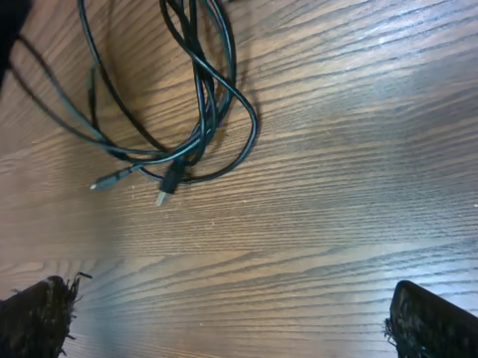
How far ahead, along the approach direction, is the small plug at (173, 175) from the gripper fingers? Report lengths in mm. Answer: ~192 millimetres
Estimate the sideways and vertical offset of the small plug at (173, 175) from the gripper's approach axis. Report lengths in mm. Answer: 57 millimetres to the left and 48 millimetres down
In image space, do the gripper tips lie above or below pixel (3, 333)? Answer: above
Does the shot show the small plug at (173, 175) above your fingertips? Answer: yes
